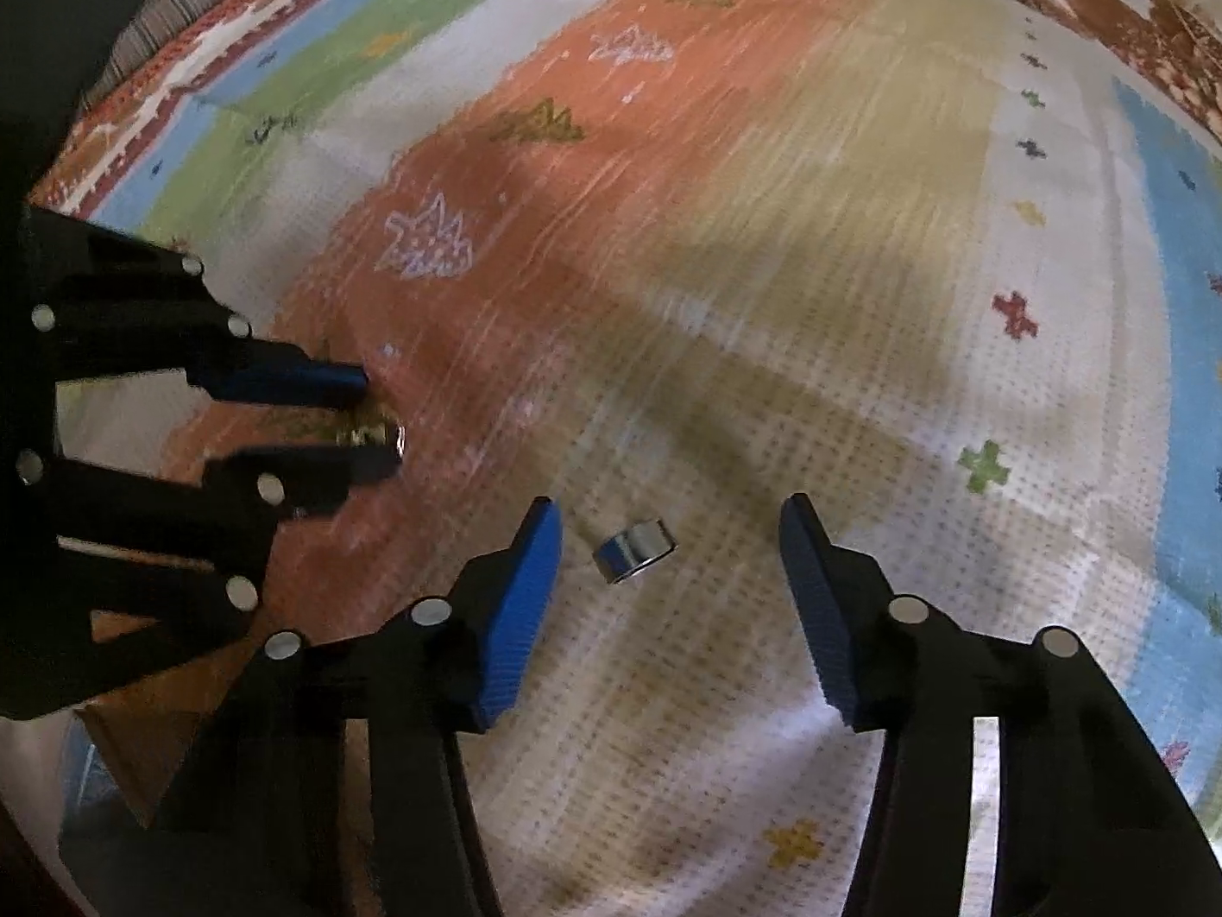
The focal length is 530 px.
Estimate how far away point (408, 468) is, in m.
0.135
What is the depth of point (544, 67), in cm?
20.4
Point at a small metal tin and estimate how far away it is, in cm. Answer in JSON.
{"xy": [648, 541], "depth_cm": 12.1}
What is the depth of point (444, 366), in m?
0.147
